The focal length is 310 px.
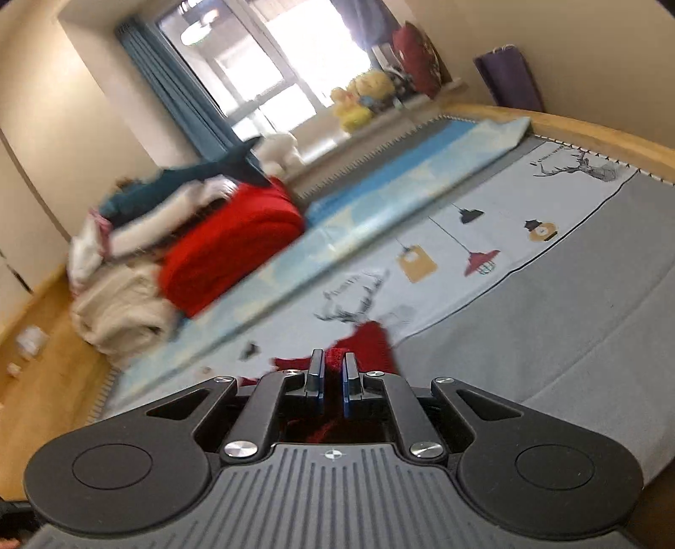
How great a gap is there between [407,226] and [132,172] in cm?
139.7

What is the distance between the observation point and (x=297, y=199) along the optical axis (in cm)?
144.7

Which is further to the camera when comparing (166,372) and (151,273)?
(151,273)

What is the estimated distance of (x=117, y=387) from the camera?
3.695 feet

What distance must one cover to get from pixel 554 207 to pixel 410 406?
23.62 inches

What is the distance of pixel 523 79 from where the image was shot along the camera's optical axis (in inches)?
36.34

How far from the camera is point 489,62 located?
3.062 feet

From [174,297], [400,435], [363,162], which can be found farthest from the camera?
[363,162]

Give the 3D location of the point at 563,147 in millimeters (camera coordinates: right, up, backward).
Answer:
(568, 338, -583)

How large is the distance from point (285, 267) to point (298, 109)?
158.7 centimetres

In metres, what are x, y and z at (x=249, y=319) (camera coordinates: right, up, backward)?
(-0.238, -0.098, -0.859)

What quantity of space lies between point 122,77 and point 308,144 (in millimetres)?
1296

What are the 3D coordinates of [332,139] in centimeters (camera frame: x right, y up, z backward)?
(-1.4, 72.6, -149.0)

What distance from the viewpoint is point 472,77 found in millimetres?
1134

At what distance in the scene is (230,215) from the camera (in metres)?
1.010

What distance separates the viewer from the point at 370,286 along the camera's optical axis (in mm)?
656

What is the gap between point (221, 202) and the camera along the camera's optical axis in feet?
3.496

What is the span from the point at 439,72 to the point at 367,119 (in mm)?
423

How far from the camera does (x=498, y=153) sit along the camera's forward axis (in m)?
0.733

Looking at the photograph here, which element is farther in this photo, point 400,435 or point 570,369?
point 570,369

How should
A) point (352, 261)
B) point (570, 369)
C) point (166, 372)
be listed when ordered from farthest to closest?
1. point (166, 372)
2. point (352, 261)
3. point (570, 369)

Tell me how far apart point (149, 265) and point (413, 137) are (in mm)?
1220

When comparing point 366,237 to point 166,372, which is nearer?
point 366,237
